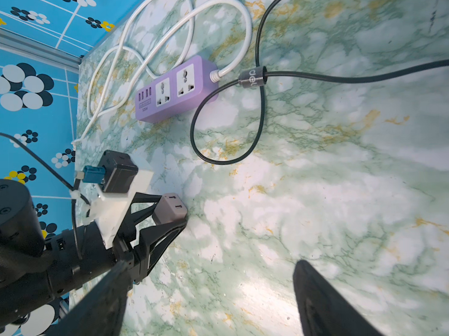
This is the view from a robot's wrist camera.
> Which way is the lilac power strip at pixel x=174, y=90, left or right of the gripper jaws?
left
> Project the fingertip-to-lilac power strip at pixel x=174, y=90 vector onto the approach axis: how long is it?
23.4 centimetres
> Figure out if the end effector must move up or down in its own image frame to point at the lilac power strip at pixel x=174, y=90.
up
